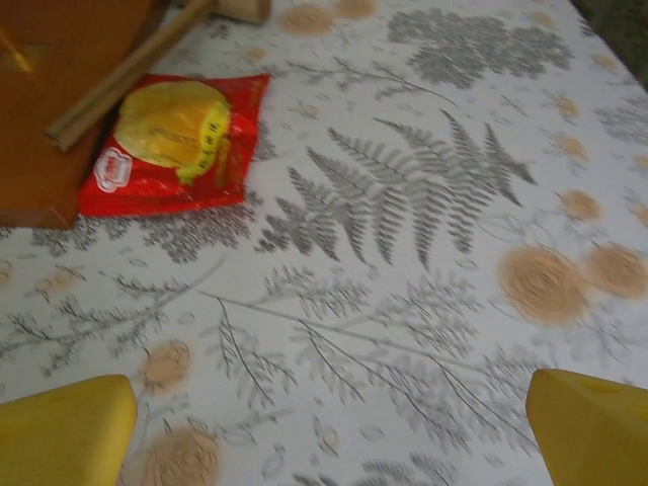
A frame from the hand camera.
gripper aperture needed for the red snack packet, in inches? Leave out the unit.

3.0

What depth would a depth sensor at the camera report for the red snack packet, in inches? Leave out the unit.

7.9

